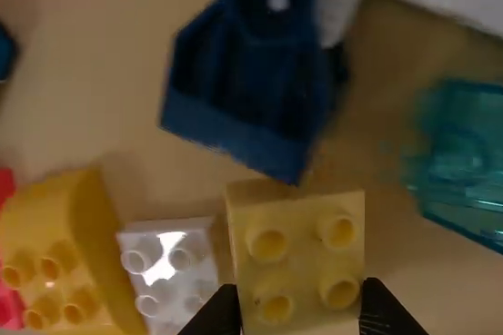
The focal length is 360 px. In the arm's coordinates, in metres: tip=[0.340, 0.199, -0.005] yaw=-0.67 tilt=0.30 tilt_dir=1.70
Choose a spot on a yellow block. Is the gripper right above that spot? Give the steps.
Yellow block: at (59, 223)
Spot straight below the gripper: (300, 300)
Error right in the picture ~ -0.076 m
Error up in the picture ~ 0.015 m
Picture right, in the arm's axes = (cos(yaw), sin(yaw)) = (cos(-0.67), sin(-0.67)) = (0.784, -0.621)
Picture up, in the arm's axes = (-sin(yaw), cos(yaw)) = (0.621, 0.784)
Move = error right * picture right + error up * picture up = -0.076 * (0.784, -0.621) + 0.015 * (0.621, 0.784) = (-0.050, 0.059) m
New position = tip + move = (0.340, 0.199) + (-0.050, 0.059) = (0.290, 0.258) m
Length of the move = sqrt((-0.050)**2 + 0.059**2) = 0.077 m
Lined up (within 0.02 m)? 0.077 >= 0.02, so no
